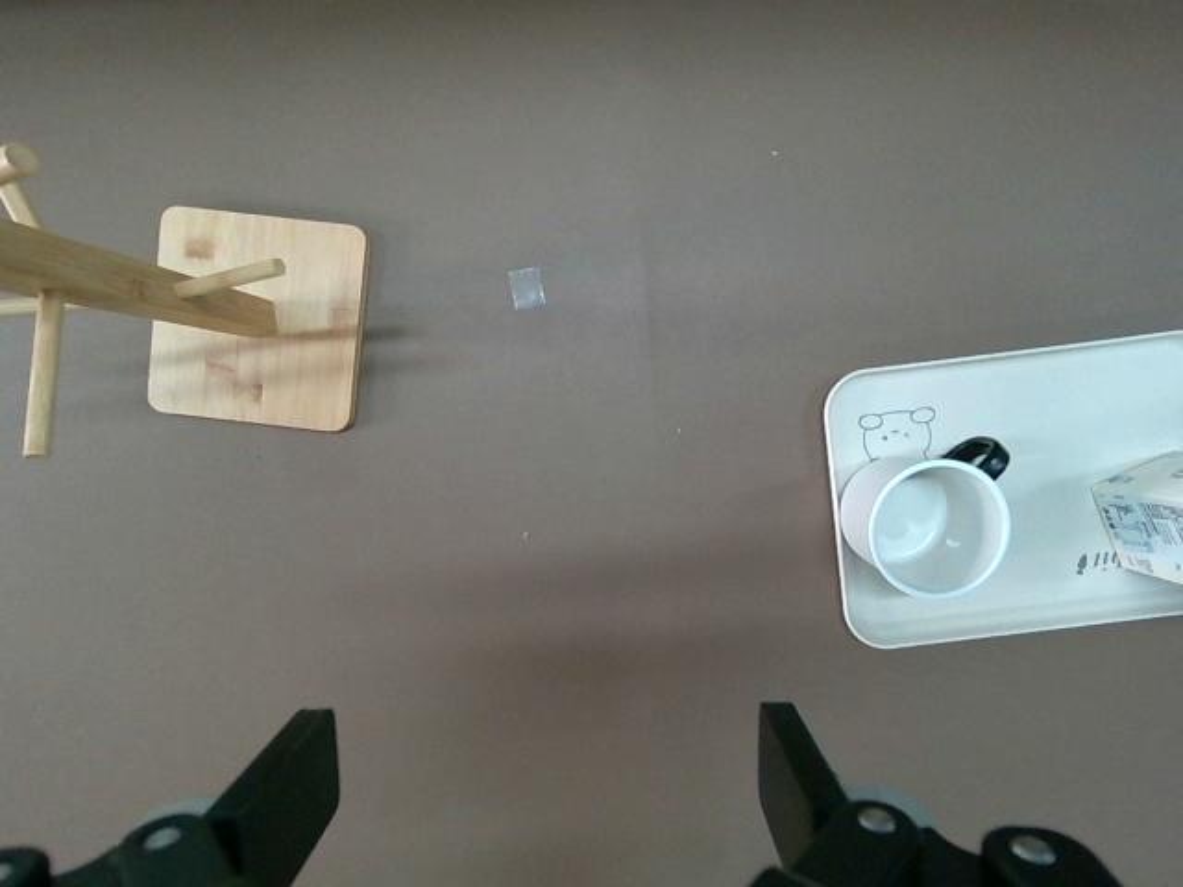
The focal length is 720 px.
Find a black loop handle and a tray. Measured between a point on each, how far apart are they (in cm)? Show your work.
Black loop handle: pixel (984, 453), depth ≈ 53.7 cm
Tray: pixel (1085, 411), depth ≈ 55.4 cm
Gap across the image ≈ 9.6 cm
Depth gap = 55.4 - 53.7 = 1.7 cm
Distance = √(gap across the image² + depth gap²) = √(9.6² + 1.7²) = 9.7 cm
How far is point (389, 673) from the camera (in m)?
0.575
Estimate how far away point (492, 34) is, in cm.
54.7
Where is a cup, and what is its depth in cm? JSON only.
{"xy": [926, 522], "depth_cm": 56.2}
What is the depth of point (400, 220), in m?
0.556
